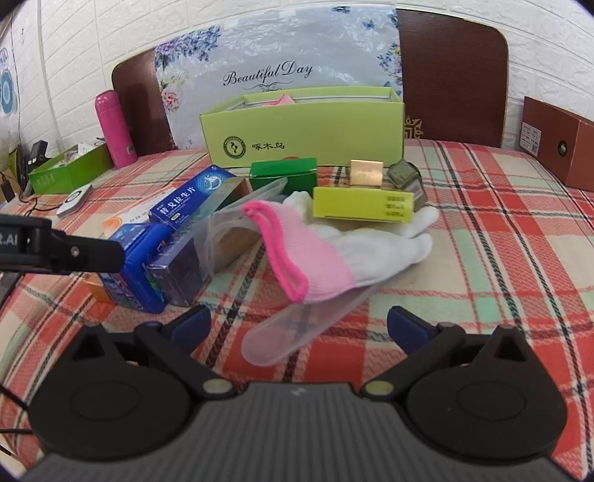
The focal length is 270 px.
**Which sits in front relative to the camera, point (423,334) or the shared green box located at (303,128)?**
Point (423,334).

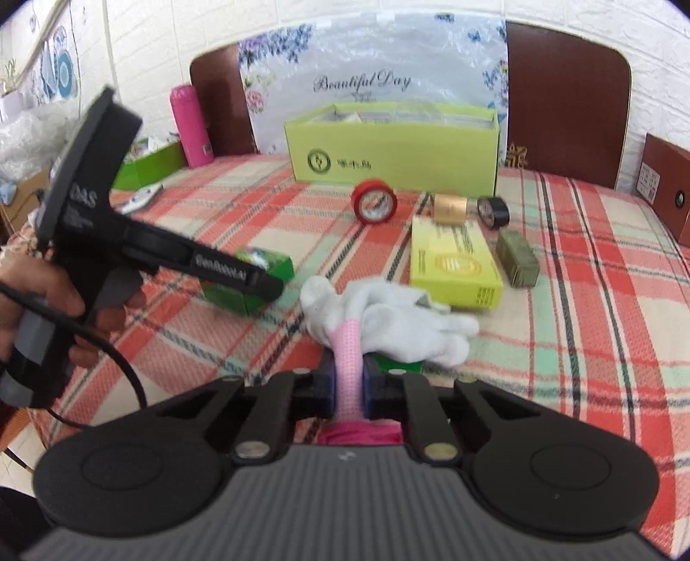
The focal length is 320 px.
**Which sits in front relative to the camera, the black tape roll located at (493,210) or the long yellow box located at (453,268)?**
The long yellow box.

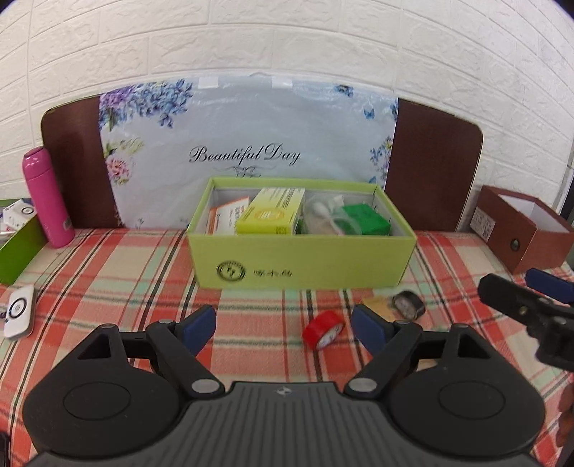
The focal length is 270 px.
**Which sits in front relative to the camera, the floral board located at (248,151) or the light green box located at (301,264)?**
The light green box.

